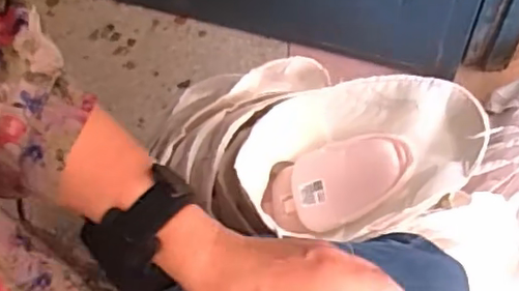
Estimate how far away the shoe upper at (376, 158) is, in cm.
57.3
